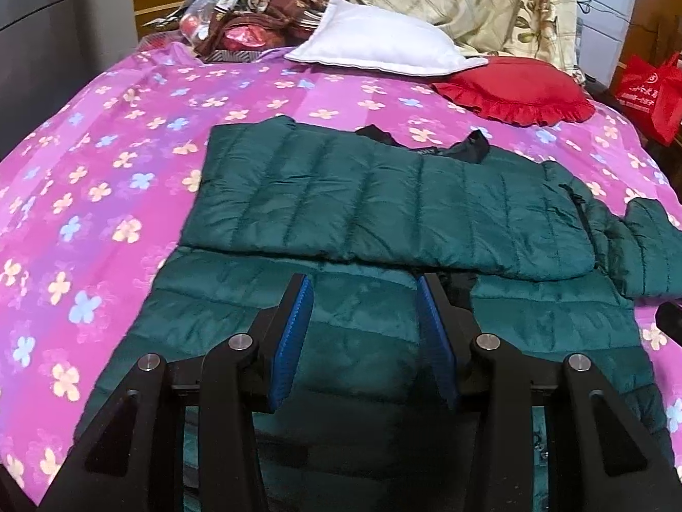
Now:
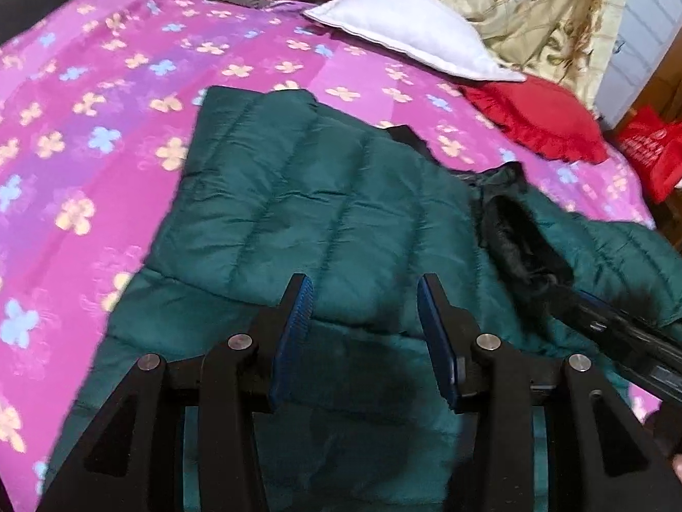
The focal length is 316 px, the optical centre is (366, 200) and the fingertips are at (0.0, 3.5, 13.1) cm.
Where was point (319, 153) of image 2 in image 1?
[292, 153]
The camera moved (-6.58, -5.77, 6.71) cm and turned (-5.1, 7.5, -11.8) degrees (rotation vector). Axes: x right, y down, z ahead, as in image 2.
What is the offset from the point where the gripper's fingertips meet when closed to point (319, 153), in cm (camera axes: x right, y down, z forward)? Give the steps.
Match in image 1: (292, 153)
Lens distortion: small
Without the rotation = (292, 153) rotated by (5.1, -7.5, 11.8) degrees = (260, 102)
Parallax in x = 260 − 319 = -59 px
Pixels from centre = 260 − 366 = -106 px
Depth = (focal length × move right − pixels from centre × move ahead) / parallax = (316 × (-6.58) − (-106) × 6.71) / (-59) = (-2079.28 − (-711.26)) / (-59) = -1368.02 / (-59) = 23.2 cm
Right of the camera = (x − centre x) × depth / focal length = (319 − 366) × 23.2 / 316 = -3.5 cm
Down from the camera = (y − centre y) × depth / focal length = (153 − 200) × 23.2 / 316 = -3.5 cm
From the fingertips = (right, down, depth) − fingertips = (-3.5, -3.5, 23.2) − (0.0, 3.5, 13.1) = (-3.5, -7.0, 10.1) cm
If I closed now, would that point be between the fingertips? no
